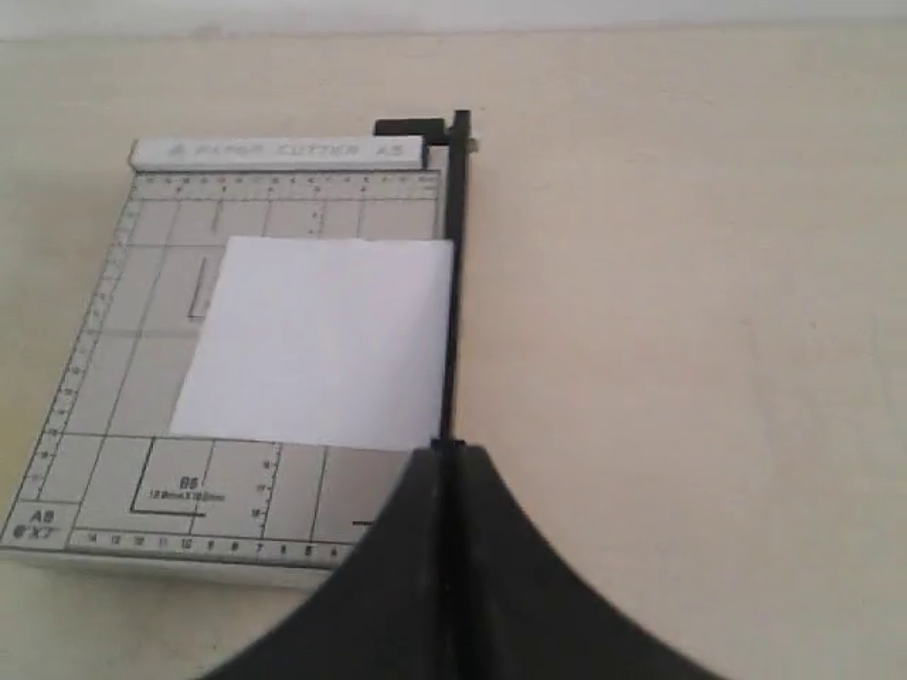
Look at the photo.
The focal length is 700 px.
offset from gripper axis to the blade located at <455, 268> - right 1 cm, down 3 cm
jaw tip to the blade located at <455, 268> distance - 22 cm
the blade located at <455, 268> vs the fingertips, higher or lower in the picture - higher
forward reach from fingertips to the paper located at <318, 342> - 20 cm
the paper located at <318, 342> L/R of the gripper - left
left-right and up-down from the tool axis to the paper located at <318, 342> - left 6 cm, down 6 cm
